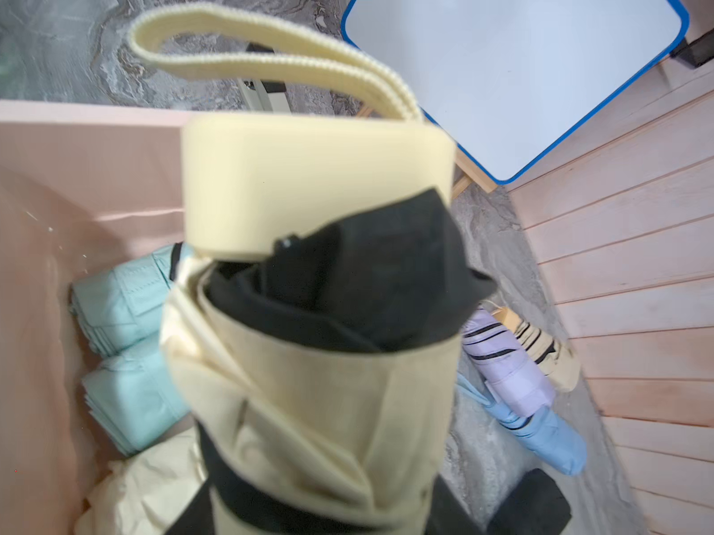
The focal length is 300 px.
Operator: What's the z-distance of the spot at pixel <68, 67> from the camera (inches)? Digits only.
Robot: 10.6
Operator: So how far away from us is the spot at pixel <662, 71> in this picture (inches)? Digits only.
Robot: 18.5
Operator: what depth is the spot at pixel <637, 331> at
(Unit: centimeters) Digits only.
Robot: 53.7
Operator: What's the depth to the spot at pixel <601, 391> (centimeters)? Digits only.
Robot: 58.6
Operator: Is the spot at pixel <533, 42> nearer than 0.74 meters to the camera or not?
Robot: Yes
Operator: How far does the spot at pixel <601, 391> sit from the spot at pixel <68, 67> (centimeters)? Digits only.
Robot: 88.1
